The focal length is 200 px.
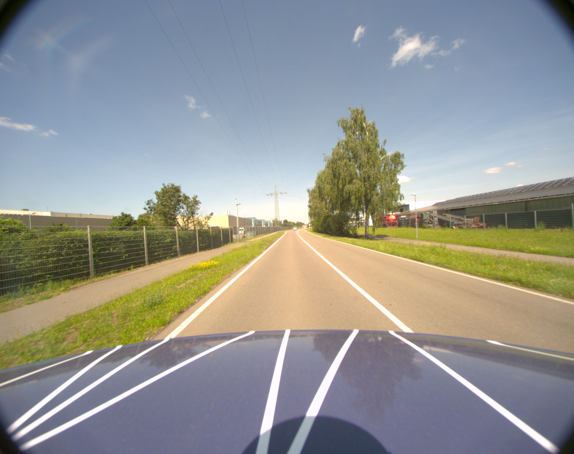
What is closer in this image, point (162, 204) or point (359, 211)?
point (162, 204)

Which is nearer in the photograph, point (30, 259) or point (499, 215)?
point (30, 259)

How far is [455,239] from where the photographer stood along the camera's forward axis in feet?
63.2

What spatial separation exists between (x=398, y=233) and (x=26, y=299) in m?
34.2

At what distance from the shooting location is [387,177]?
21708mm

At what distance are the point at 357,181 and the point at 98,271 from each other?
68.9ft

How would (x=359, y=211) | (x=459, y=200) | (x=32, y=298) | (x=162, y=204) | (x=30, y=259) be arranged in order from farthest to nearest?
(x=459, y=200) > (x=359, y=211) > (x=162, y=204) > (x=30, y=259) > (x=32, y=298)

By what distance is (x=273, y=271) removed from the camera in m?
7.78

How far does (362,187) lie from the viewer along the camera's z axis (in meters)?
20.7

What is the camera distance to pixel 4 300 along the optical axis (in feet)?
19.2

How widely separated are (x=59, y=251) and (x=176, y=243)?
641 centimetres

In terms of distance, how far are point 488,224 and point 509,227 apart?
2329 mm

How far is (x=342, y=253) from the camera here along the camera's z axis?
1228cm

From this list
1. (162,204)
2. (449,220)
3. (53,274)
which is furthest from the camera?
(449,220)

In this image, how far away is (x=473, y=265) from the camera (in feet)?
23.7

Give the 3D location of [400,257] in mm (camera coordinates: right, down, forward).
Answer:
(5512, 1382, 9841)

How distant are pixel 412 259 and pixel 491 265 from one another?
2560 mm

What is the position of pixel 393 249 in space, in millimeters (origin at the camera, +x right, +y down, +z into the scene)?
(5791, 1123, 11111)

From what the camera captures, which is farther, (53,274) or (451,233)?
(451,233)

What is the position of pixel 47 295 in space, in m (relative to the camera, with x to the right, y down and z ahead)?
(-7.09, 1.94, 5.94)

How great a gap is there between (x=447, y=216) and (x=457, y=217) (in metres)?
2.59

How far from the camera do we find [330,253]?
12683 millimetres

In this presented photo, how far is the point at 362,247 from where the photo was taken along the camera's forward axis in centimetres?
1476
